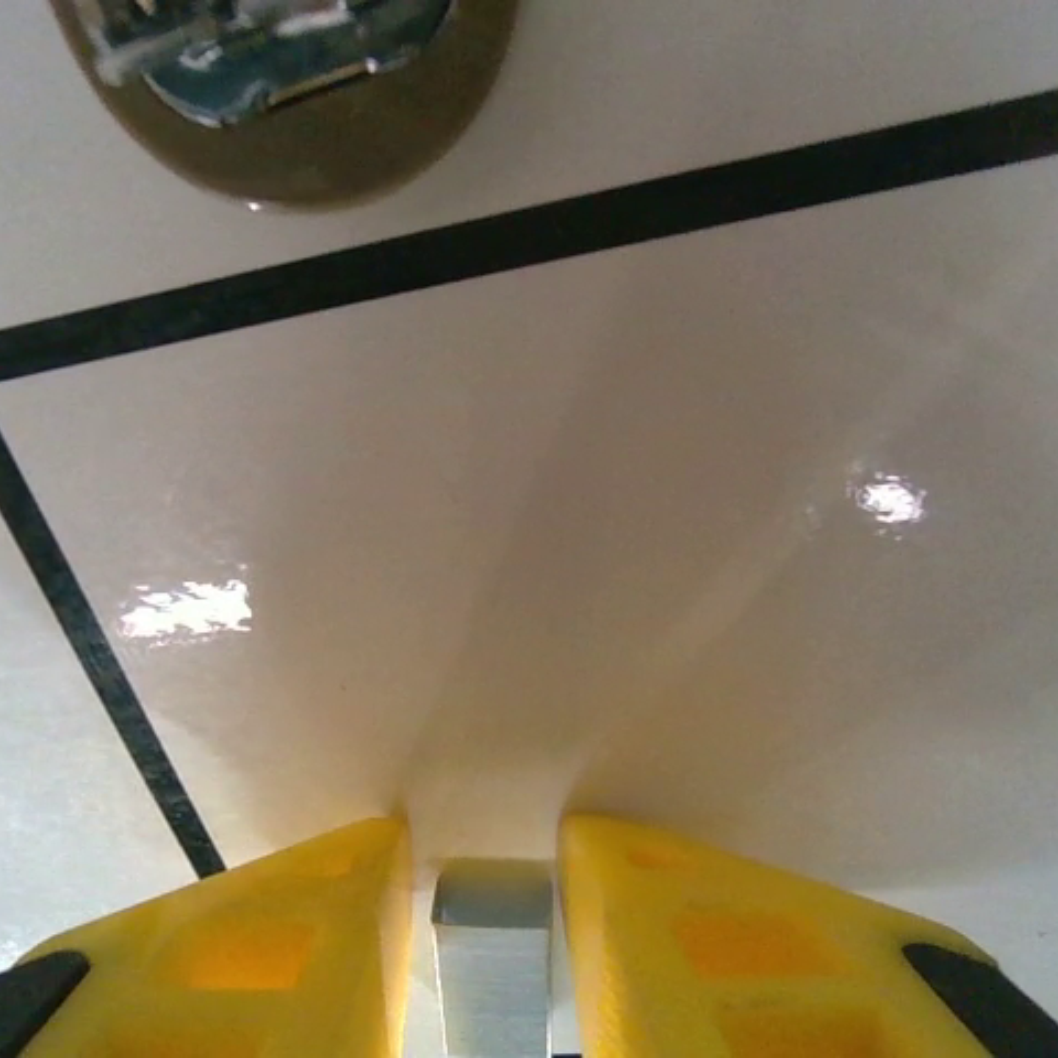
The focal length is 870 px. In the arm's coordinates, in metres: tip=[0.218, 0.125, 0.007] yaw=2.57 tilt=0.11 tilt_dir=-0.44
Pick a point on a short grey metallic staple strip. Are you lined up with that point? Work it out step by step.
Short grey metallic staple strip: at (492, 981)
Spot straight below the gripper: (488, 859)
Error right in the picture ≈ 0.001 m
Error up in the picture ≈ -0.014 m
Picture right, in the arm's axes = (cos(yaw), sin(yaw)) = (cos(2.57), sin(2.57)) = (-0.841, 0.541)
Picture up, in the arm's axes = (-sin(yaw), cos(yaw)) = (-0.541, -0.841)
Move = error right · picture right + error up · picture up = 0.001 · (-0.841, 0.541) + (-0.014) · (-0.541, -0.841) = (0.007, 0.012) m
Target = tip + move = (0.218, 0.125) + (0.007, 0.012) = (0.225, 0.137) m
Distance to move = √(0.007² + 0.012²) = 0.014 m
Lined up (within 0.02 m)? 0.014 < 0.02, so yes
